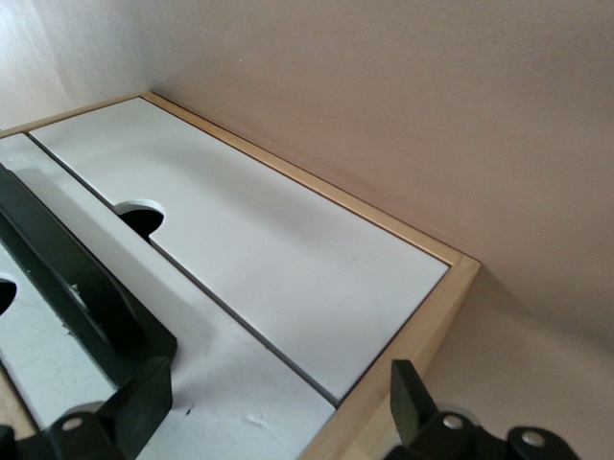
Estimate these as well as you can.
What's the depth of the spot at (120, 186) in this frame?
Answer:
I'd estimate 244 millimetres.
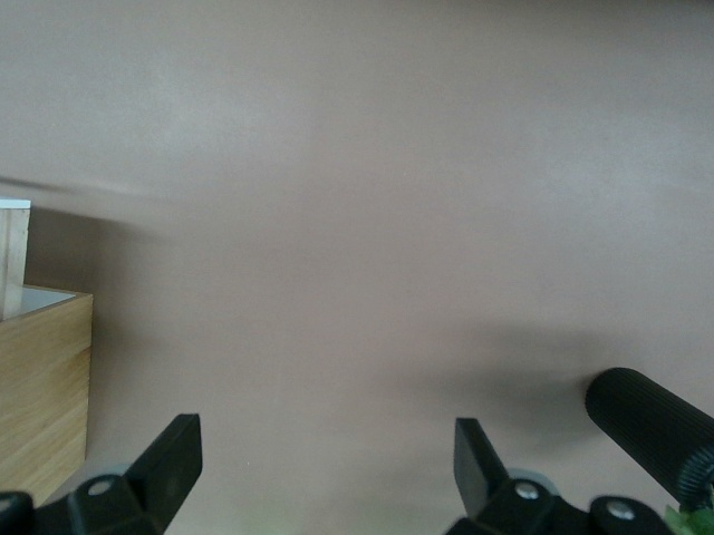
What's the depth of the casing at pixel (39, 391) in this frame?
Answer:
I'd estimate 496 millimetres.
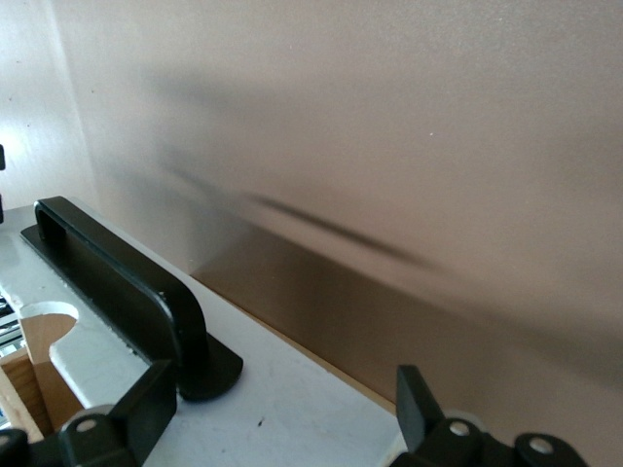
What's the depth of the panel at pixel (293, 428) in this frame?
Answer:
I'd estimate 145 millimetres.
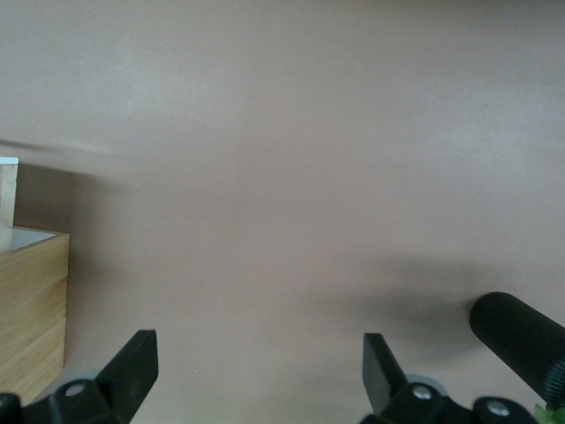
What's the depth of the cylinder at pixel (524, 338) in this frame?
Answer:
I'd estimate 476 millimetres.
